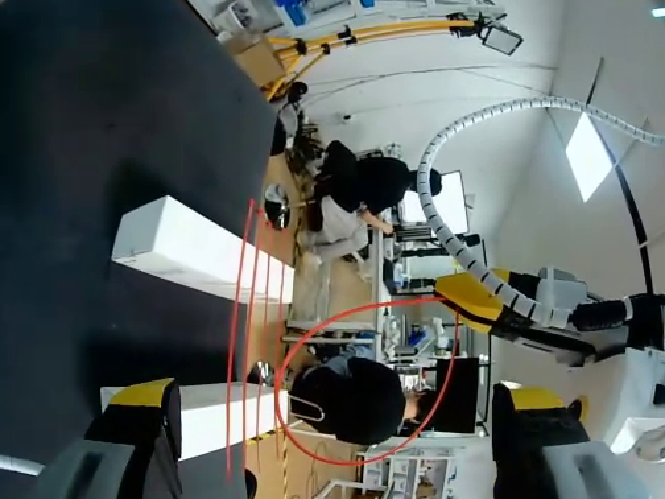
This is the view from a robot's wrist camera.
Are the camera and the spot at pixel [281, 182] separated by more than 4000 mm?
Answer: No.
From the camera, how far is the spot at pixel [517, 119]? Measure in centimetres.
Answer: 235.3 cm.
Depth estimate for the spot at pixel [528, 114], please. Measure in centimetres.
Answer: 223.2 cm.
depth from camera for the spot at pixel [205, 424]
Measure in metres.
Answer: 0.246 m.
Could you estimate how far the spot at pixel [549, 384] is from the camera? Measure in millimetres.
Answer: 2274 mm.
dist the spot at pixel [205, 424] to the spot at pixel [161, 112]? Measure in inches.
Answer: 17.2 in.
